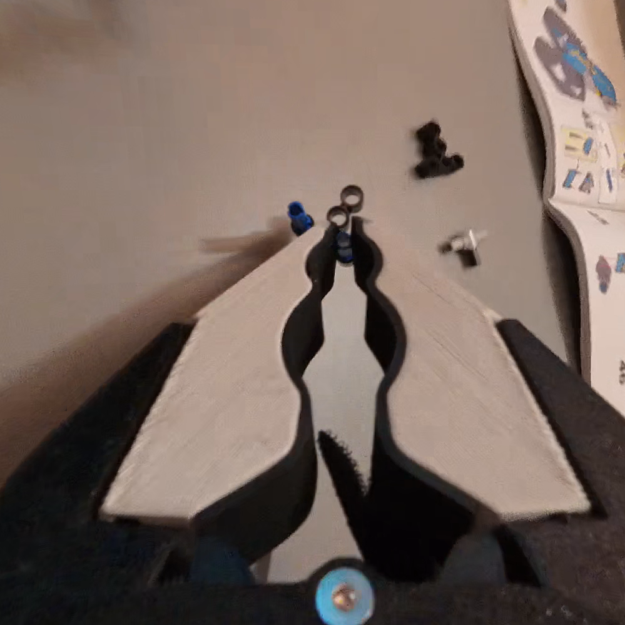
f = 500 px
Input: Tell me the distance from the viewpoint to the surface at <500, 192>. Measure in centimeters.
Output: 23.7 centimeters from the camera.
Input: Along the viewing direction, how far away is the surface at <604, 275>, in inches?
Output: About 9.6 inches.
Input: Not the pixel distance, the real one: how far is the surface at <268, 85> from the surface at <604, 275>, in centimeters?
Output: About 18.9 centimeters, straight-line.
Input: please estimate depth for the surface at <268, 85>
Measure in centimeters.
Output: It's about 17.8 centimeters away.
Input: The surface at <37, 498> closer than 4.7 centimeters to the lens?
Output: Nope
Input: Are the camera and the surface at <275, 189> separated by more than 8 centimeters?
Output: Yep
